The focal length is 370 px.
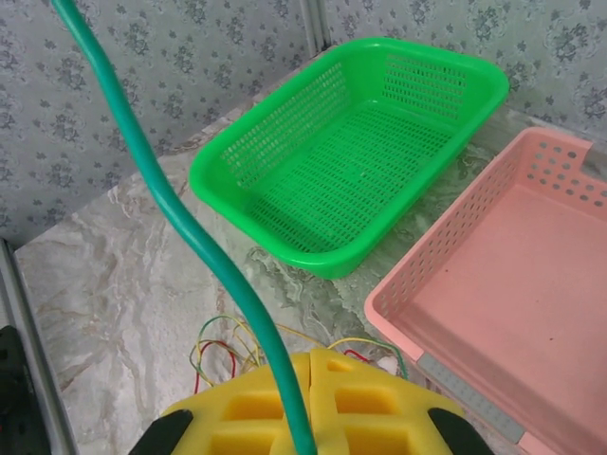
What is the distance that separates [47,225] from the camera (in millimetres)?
664

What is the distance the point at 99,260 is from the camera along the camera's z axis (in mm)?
536

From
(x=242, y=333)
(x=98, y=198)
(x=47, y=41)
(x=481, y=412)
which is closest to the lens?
(x=481, y=412)

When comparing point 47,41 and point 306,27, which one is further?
point 306,27

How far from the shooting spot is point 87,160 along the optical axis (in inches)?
25.54

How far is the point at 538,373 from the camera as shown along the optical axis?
13.08 inches

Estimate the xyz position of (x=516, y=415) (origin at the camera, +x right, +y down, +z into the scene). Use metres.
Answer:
(0.183, 0.163, 0.317)

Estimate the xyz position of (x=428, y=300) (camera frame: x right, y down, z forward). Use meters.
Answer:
(0.132, 0.078, 0.395)

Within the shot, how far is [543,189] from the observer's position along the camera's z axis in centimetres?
43.7

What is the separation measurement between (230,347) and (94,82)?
0.48 m

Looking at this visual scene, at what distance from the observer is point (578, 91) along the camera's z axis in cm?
48.8

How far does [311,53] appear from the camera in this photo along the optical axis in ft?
2.74

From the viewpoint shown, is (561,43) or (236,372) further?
(561,43)

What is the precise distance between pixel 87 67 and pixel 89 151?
140 millimetres

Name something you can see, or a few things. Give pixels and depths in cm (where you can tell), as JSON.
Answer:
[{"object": "pink basket", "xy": [455, 248], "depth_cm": 42.0}, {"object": "teal cable", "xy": [193, 237]}]

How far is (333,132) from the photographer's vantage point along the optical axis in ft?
1.94

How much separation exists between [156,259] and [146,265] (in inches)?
0.64

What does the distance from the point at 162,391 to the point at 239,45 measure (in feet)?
2.04
